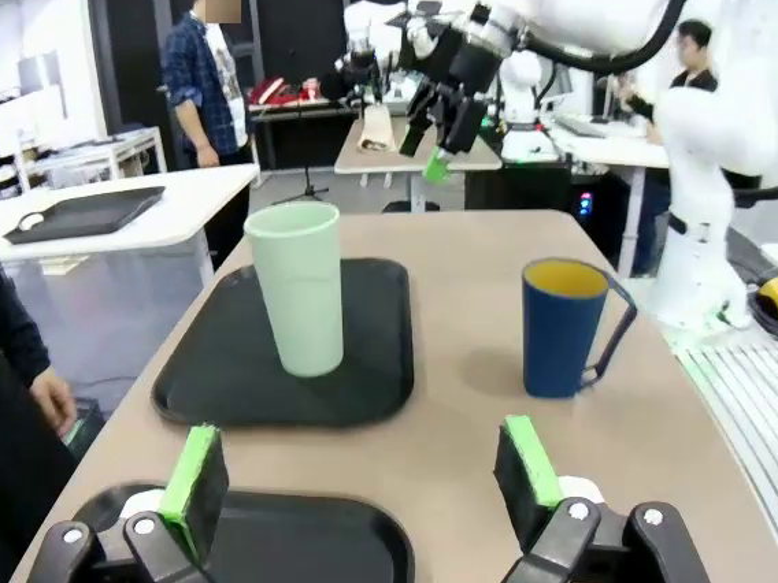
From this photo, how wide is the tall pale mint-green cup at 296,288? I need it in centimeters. 7.6 cm
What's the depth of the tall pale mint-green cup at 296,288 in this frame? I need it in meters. 0.443 m
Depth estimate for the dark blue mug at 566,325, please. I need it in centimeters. 39.3 cm
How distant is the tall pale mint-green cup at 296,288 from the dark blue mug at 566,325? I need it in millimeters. 238 mm
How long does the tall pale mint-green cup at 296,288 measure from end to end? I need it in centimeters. 17.5 cm
